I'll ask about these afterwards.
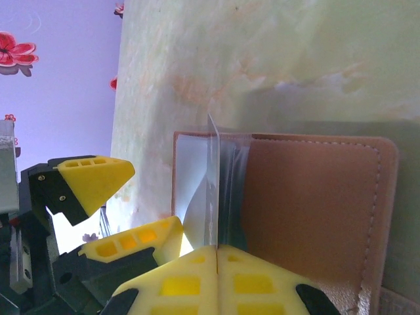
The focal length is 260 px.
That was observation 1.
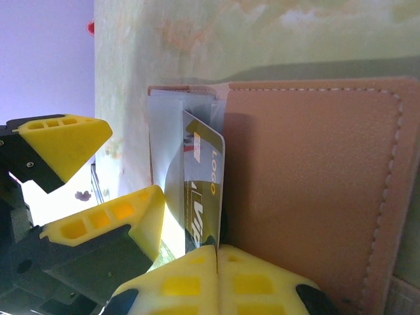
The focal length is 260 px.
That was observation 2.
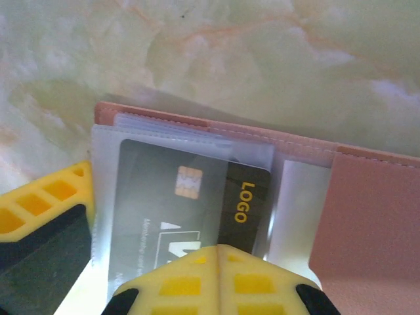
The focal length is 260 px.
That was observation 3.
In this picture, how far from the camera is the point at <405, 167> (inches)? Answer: Around 2.9 inches
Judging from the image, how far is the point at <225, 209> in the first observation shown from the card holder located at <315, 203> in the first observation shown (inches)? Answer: Around 1.9 inches
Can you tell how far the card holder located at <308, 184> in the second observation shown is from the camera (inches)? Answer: Around 2.7 inches
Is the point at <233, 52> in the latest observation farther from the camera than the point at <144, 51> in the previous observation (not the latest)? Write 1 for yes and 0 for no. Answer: 0
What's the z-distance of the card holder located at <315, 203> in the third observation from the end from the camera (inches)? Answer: Around 3.5 inches
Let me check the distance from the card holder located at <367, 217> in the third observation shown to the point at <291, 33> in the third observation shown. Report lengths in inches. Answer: Around 2.5 inches
